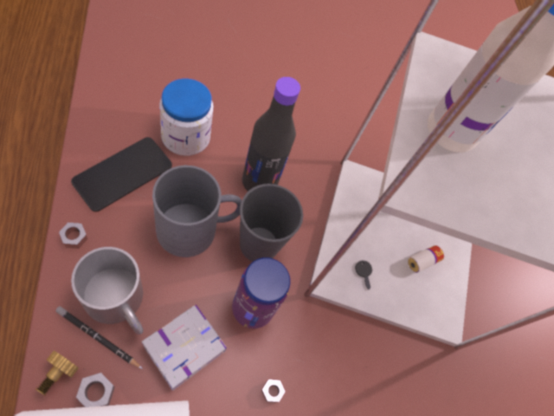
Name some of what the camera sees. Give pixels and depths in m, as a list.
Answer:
- phone (121, 174): 0.744 m
- mug (189, 204): 0.747 m
- box (183, 347): 0.627 m
- key (363, 271): 0.736 m

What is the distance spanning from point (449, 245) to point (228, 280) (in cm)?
36.1

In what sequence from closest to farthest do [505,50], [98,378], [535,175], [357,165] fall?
[505,50] → [535,175] → [98,378] → [357,165]

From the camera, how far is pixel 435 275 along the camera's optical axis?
0.760 m

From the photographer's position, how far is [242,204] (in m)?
0.639

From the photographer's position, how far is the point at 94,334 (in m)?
0.634

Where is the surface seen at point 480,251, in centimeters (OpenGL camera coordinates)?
(33.5, -7.2, -80.9)

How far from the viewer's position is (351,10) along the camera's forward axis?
1017 mm

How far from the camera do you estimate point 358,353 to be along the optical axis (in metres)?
0.696

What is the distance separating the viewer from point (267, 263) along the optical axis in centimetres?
59.0

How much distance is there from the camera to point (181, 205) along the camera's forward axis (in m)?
0.744

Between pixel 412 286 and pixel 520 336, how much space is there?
18.4 centimetres

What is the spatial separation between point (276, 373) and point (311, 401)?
0.191 ft

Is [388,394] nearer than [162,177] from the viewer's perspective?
No

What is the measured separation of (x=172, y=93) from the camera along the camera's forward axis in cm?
71.3

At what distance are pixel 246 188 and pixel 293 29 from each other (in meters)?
0.382

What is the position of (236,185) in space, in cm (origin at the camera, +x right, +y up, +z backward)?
(-6.5, 3.6, -78.2)
